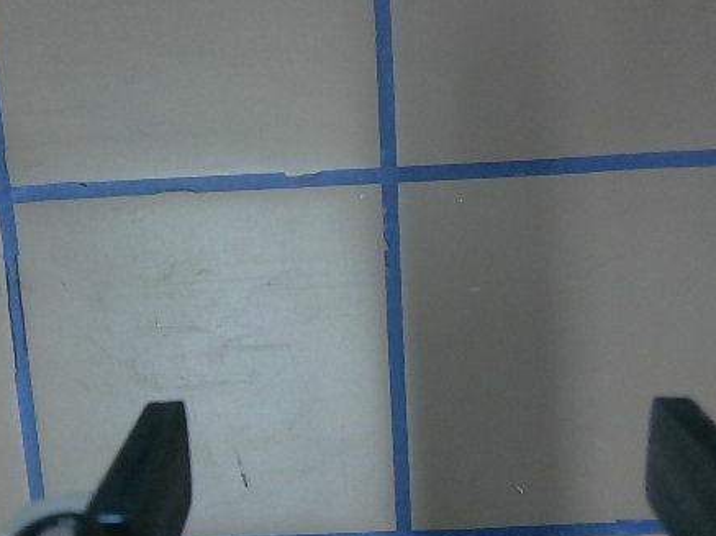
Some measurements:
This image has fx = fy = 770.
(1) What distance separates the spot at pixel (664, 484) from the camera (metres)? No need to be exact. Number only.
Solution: 0.14
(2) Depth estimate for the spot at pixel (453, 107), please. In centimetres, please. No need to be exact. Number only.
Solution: 45
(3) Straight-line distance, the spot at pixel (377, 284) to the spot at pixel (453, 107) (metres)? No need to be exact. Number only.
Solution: 0.12
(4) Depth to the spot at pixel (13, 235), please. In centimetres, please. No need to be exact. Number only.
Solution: 47
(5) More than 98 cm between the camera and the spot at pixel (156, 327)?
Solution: no
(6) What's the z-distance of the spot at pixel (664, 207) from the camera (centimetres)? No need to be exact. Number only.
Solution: 46
